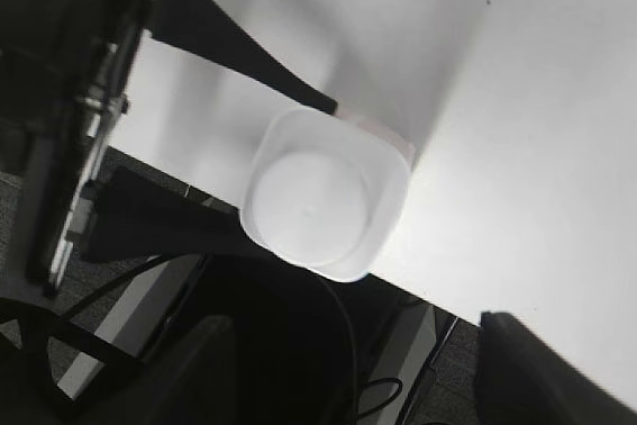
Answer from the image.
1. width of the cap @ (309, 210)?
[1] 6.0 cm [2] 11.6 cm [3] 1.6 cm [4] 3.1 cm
[1]
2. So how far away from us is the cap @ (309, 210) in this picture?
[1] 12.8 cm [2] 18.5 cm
[2]
